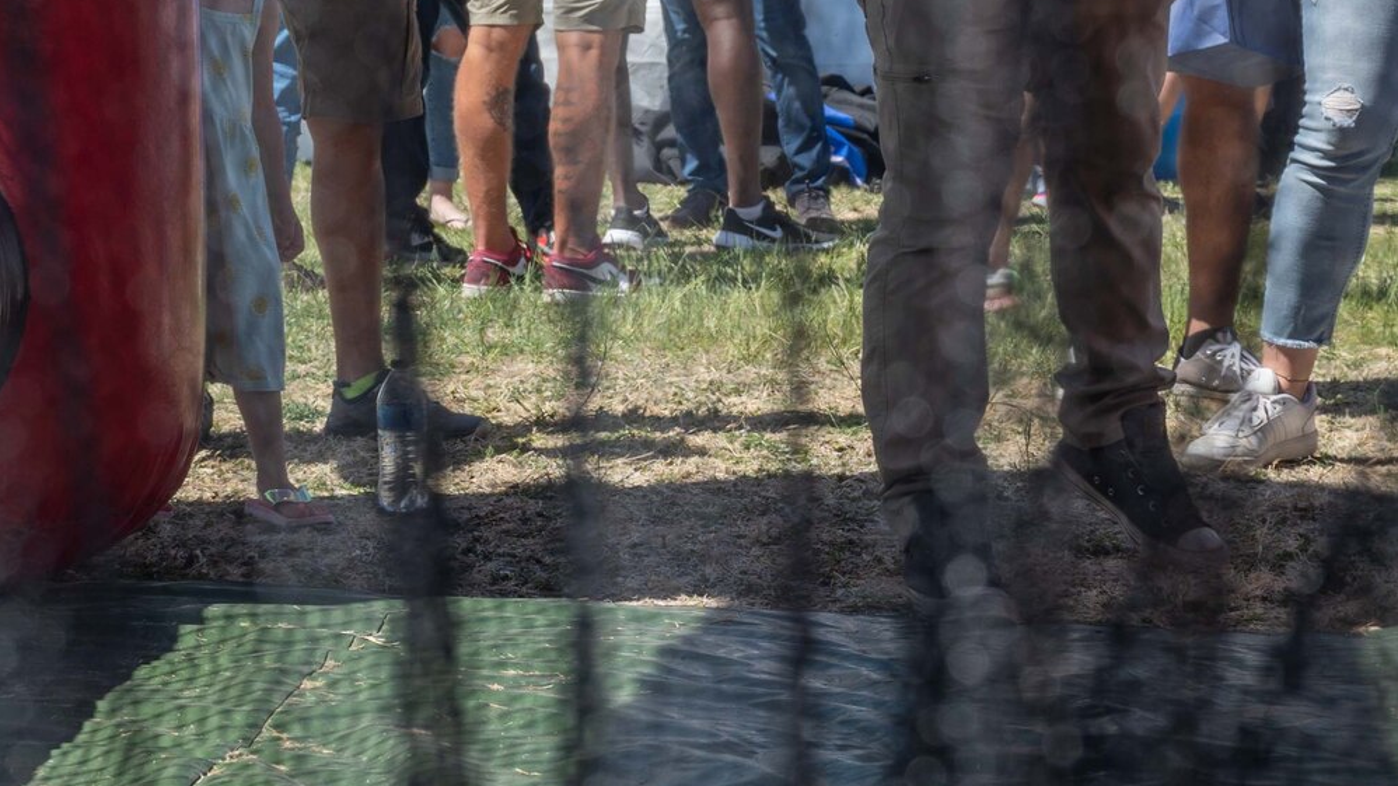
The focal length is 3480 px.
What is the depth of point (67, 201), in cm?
617.1
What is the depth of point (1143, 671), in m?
4.21
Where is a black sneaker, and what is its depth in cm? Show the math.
Position in the image: (1143, 486)
Edge pixels: (1065, 439), (1216, 562)
Size in the image = √((1216 - 1065)² + (562 - 439)²) = 195 px
Actual size ≈ 24.1 cm
Depth = focal length × actual size / size in the image = 3480 × 24.1 / 195 = 430.1 cm
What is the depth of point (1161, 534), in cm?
426.2
